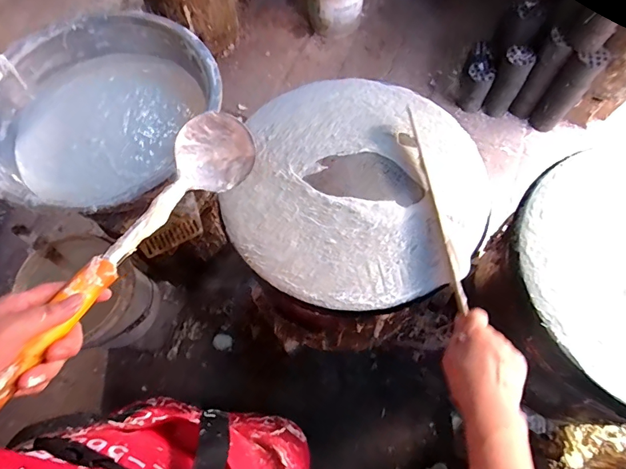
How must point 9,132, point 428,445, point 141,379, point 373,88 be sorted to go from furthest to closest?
1. point 141,379
2. point 428,445
3. point 9,132
4. point 373,88

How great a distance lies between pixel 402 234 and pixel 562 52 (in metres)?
1.289

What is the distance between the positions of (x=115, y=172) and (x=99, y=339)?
0.378m

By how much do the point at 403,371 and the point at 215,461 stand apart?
1012 millimetres

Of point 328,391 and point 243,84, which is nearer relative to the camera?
point 328,391

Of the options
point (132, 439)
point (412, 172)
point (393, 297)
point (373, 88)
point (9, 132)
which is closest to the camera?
point (132, 439)

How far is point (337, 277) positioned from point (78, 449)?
1.052 ft

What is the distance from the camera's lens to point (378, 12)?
203.2 centimetres

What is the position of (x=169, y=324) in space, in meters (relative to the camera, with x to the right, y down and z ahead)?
(-0.454, 0.284, 1.323)

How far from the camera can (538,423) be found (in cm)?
67.7

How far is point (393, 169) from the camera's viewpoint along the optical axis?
59.4 cm

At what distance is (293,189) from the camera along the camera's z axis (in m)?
0.585

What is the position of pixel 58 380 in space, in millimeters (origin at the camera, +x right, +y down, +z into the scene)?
(-800, 459, 1318)

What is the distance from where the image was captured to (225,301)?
137.2 centimetres

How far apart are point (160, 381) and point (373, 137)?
3.581 feet

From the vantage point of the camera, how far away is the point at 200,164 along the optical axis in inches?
20.75

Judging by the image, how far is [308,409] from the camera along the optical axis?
4.534 feet

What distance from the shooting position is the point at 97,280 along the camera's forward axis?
391mm

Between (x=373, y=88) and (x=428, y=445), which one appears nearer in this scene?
(x=373, y=88)

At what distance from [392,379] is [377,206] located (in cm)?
90.2

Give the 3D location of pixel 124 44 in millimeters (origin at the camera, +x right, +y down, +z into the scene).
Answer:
(-446, -450, 990)

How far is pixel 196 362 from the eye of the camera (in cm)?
134.3

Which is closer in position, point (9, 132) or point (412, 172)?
point (412, 172)
